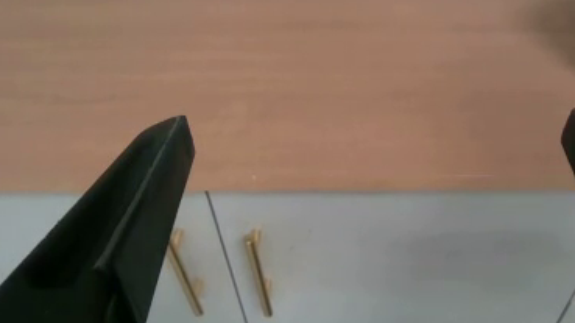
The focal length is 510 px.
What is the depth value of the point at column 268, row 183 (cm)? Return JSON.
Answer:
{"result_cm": 45.1}
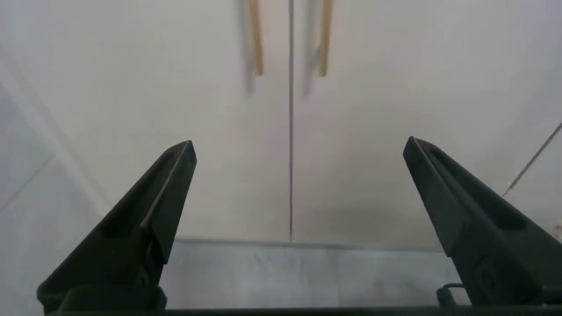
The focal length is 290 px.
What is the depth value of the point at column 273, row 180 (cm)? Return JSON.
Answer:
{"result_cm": 54.3}
